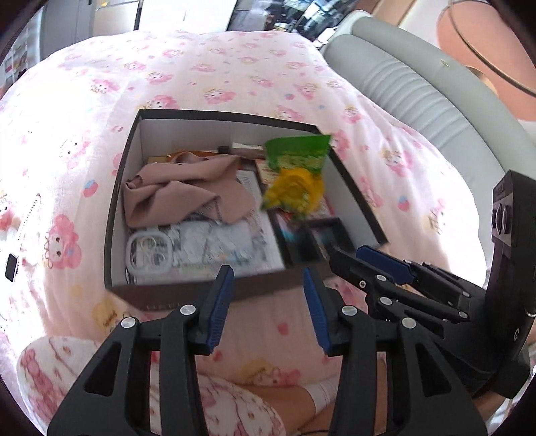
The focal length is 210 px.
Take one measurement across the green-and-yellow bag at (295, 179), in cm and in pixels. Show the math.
Physical size ≈ 10.9 cm
Opposite edges: (295, 213), (297, 136)
Apparent size = √((297 - 295)² + (213 - 136)²) = 77 px
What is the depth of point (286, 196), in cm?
28.2
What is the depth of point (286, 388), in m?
0.19
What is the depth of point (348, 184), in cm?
28.5
